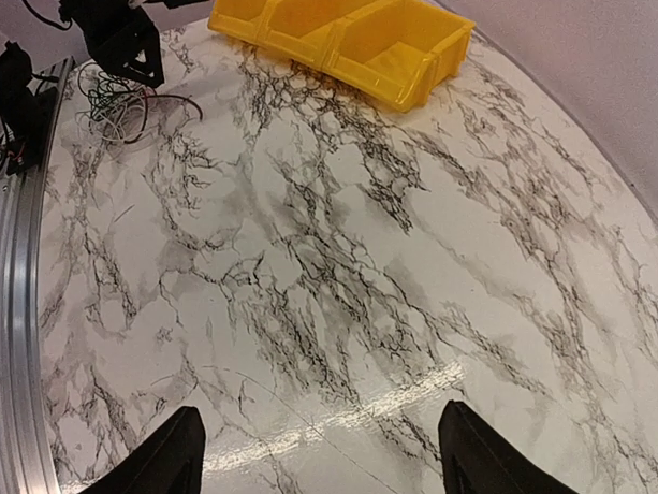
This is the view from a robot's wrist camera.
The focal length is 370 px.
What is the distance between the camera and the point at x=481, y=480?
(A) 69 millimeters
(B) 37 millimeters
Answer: A
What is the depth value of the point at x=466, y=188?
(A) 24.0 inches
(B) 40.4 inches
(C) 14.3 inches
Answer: C
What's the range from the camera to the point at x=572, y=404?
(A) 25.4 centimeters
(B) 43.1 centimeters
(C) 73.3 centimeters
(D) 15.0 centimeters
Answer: A
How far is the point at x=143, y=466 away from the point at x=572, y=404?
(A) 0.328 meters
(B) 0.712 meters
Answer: A
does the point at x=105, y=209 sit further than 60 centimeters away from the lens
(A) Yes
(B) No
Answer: B
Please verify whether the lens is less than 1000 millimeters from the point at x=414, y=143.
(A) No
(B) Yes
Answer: B
